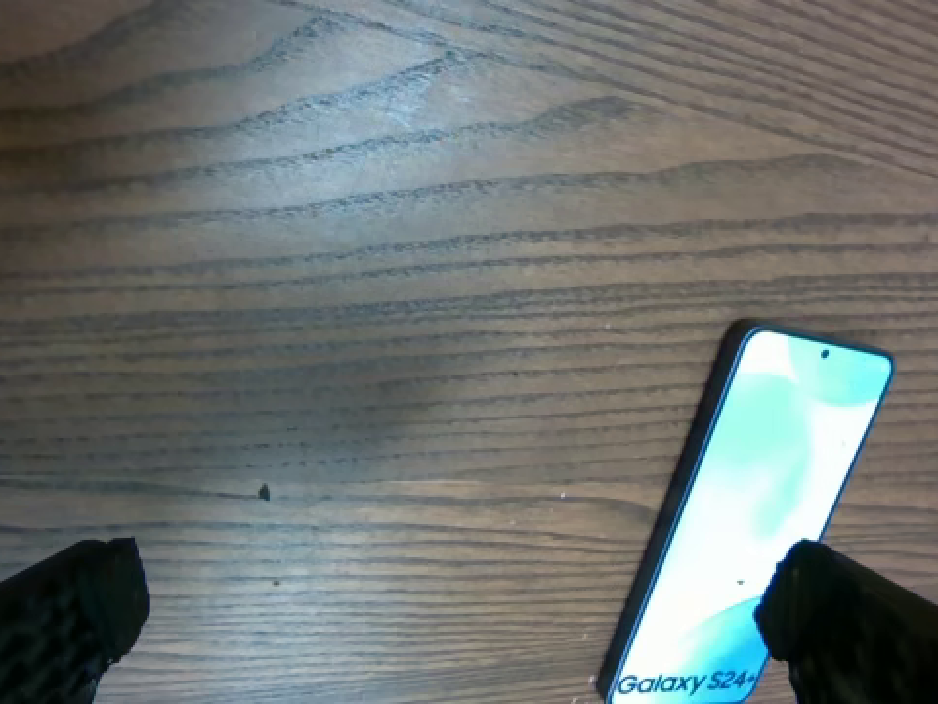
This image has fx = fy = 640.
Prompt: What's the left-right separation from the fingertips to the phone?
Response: right: 5.1 inches

